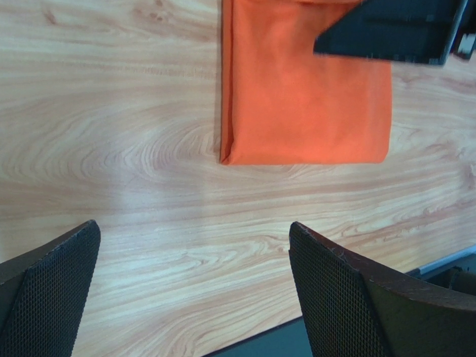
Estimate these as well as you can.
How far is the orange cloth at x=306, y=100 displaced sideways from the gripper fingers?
Right 10.0 cm
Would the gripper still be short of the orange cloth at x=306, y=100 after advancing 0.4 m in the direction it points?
No
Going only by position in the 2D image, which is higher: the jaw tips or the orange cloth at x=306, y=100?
The orange cloth at x=306, y=100
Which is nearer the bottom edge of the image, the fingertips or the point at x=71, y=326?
The point at x=71, y=326
